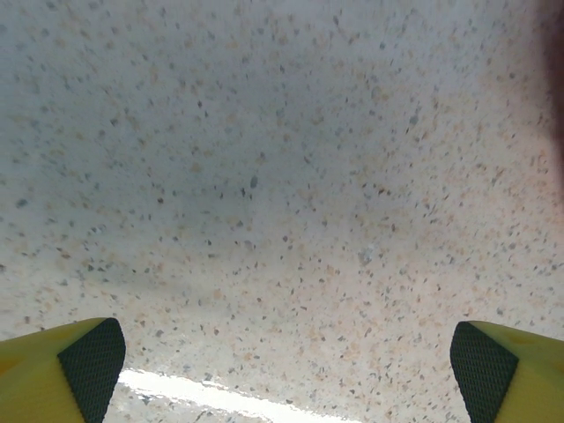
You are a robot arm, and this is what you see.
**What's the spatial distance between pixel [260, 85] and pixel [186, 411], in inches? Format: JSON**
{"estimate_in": 5.9}

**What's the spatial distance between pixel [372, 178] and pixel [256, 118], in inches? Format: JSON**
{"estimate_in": 2.4}

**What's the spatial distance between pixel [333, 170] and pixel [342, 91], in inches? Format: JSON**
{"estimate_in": 1.5}

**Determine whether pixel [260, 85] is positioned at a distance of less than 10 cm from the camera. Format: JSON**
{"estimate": false}

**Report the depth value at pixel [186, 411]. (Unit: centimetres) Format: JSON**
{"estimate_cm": 15.0}

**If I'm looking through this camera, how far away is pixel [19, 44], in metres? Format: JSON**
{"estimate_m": 0.138}

